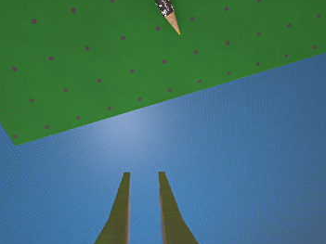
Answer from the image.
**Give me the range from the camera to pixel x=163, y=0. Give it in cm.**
Approximately 30.2 centimeters.

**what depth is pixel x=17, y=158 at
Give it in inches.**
I'd estimate 44.8 inches.

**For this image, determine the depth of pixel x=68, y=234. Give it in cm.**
That's 152.3 centimeters.

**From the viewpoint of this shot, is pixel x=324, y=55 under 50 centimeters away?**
no

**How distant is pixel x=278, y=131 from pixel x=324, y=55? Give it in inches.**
About 18.2 inches.

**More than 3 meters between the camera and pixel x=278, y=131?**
no

